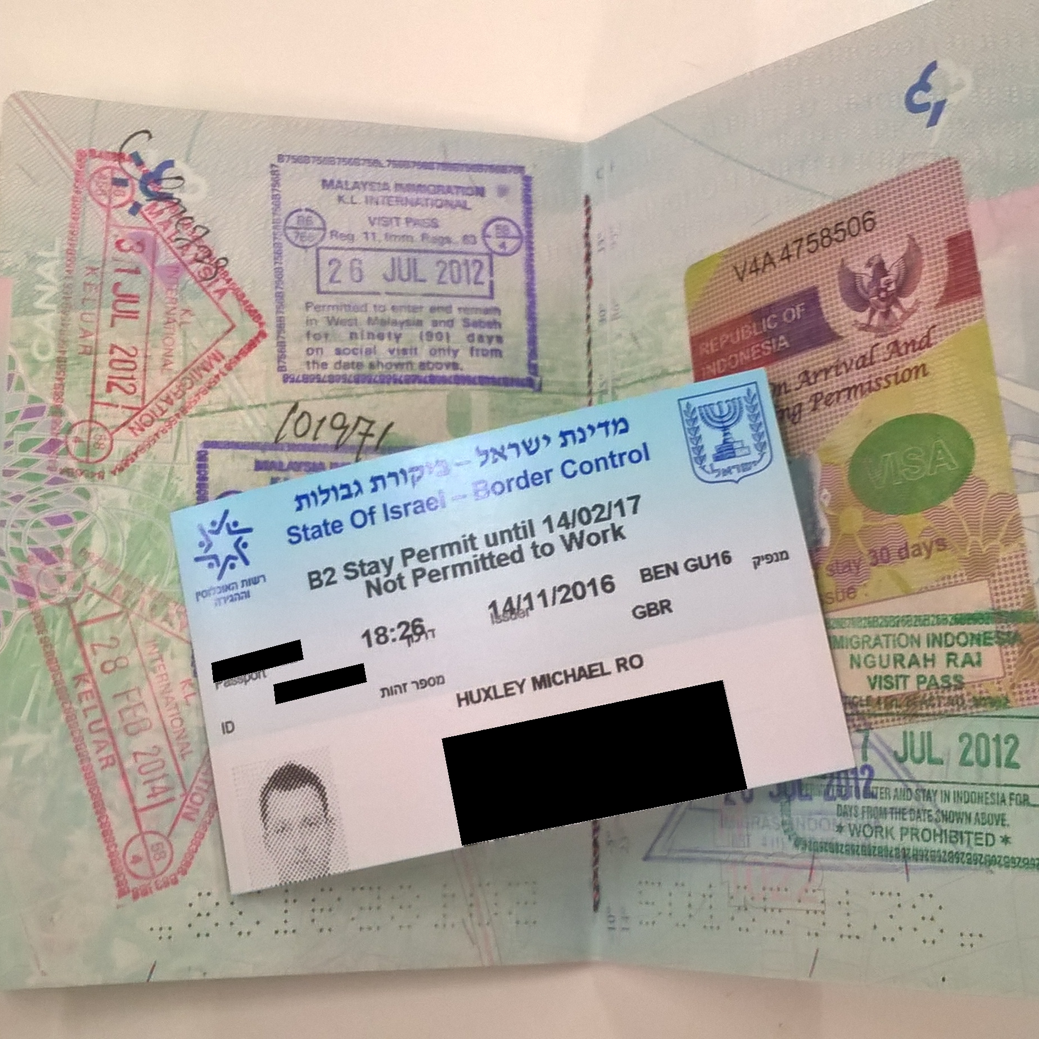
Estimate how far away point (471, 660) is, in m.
0.20
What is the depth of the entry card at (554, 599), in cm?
20.4
